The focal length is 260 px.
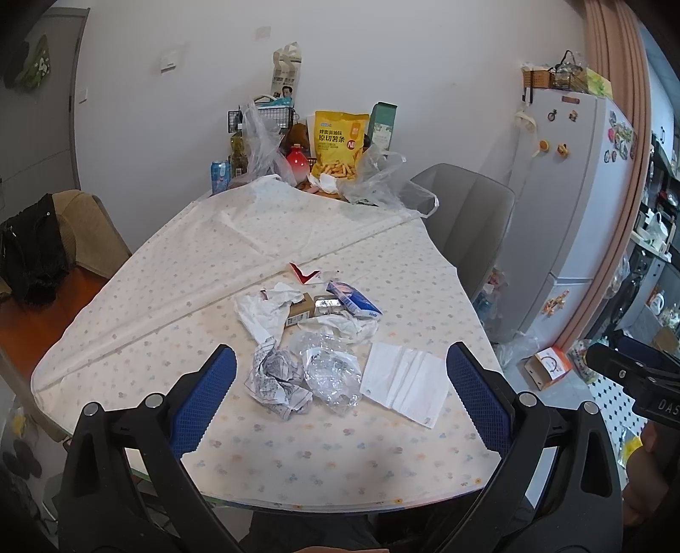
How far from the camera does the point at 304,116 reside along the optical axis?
3.259 ft

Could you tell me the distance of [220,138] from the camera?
101.2 cm

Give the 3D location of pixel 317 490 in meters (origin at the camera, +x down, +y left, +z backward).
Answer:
(0.194, 0.020, -0.172)

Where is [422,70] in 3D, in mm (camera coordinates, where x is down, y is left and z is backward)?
(-913, -374, -881)

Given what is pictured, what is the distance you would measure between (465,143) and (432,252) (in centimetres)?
87.1

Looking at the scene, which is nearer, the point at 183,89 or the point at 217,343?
the point at 217,343

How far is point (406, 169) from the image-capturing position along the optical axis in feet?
3.758

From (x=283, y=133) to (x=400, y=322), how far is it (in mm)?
893

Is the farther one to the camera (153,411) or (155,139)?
(155,139)

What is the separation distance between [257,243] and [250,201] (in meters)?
0.173

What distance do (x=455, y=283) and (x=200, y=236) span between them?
54.7 cm

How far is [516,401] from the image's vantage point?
61 millimetres

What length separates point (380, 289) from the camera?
0.433m

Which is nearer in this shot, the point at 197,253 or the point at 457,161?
the point at 197,253

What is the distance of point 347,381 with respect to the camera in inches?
10.12

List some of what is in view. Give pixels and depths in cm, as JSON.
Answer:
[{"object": "yellow snack bag", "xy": [338, 142], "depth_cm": 86.2}, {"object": "blue tissue pack", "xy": [355, 300], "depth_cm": 34.2}, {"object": "white face mask", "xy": [404, 383], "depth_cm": 27.0}]

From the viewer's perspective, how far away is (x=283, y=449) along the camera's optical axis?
20.3cm

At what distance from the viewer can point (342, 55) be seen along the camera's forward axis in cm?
84.0
